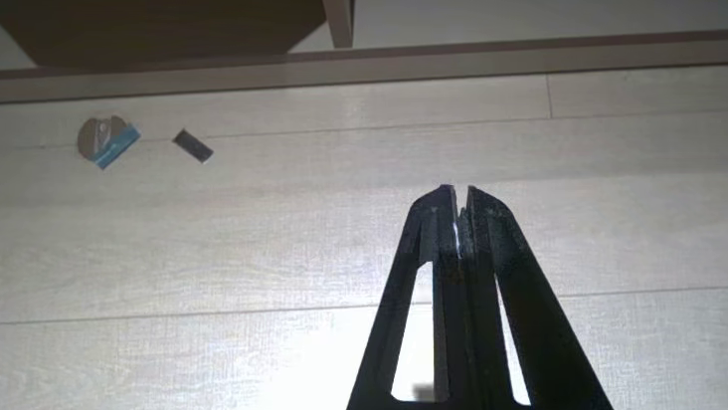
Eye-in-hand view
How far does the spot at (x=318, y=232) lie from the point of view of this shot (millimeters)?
Looks like 692 millimeters.
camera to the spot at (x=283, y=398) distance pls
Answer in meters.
The depth is 0.642 meters.
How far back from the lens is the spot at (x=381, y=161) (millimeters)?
Approximately 711 millimeters.
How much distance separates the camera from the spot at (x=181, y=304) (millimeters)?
Around 680 millimeters.
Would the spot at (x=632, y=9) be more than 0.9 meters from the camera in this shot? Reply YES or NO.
NO
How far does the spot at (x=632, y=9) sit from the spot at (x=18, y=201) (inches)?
Roughly 27.0 inches.
